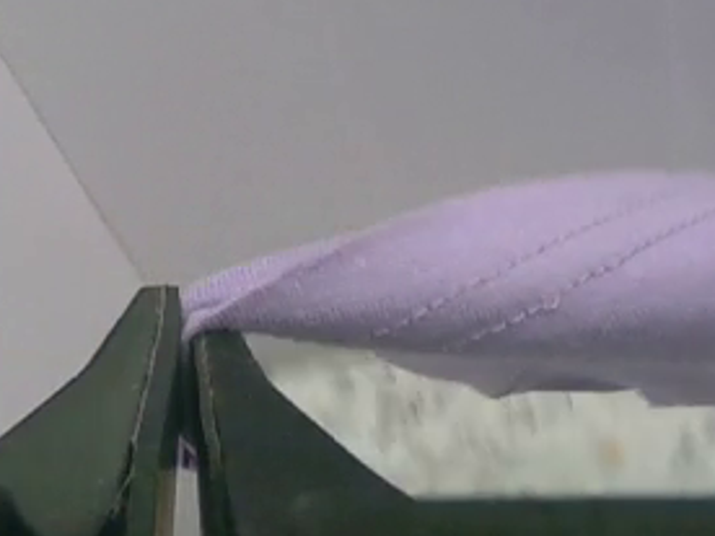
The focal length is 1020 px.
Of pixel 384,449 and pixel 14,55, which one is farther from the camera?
Of pixel 14,55 and pixel 384,449, the more remote from the camera is pixel 384,449.

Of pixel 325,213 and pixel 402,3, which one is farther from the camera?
Of pixel 402,3 and pixel 325,213, the more remote from the camera is pixel 325,213.

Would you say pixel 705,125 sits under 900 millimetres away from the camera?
yes

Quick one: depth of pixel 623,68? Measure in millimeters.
Pixel 623,68 appears at a camera distance of 627 millimetres.

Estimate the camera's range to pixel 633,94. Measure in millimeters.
From the lens, pixel 633,94 is about 641 millimetres away.

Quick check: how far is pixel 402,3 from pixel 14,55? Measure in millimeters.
The Euclidean distance from pixel 402,3 to pixel 14,55 measures 237 millimetres.

